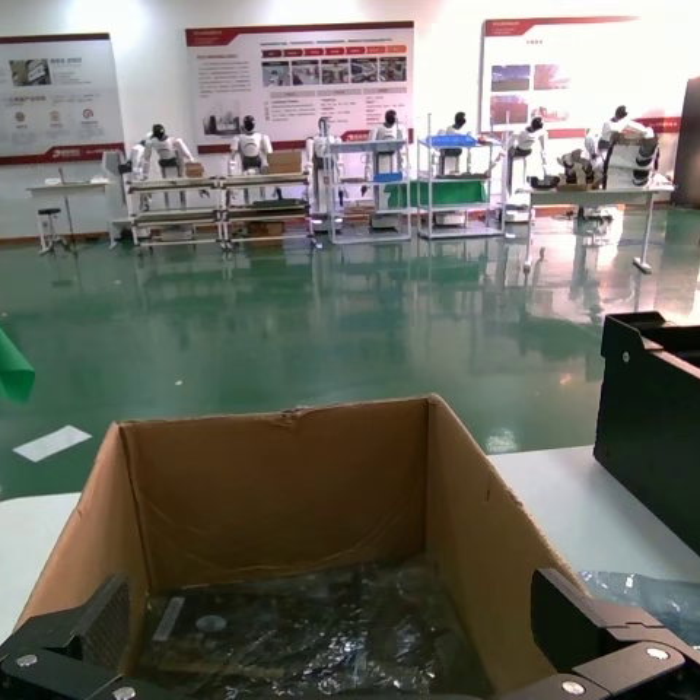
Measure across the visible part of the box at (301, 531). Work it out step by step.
True size: about 25.4 cm
Opposite edges: (72, 514), (552, 551)
Size in pixels = sqrt((552 - 72)^2 + (551 - 514)^2) = 481 px
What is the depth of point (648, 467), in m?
0.535
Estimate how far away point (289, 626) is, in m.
0.400
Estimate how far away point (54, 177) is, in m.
5.915
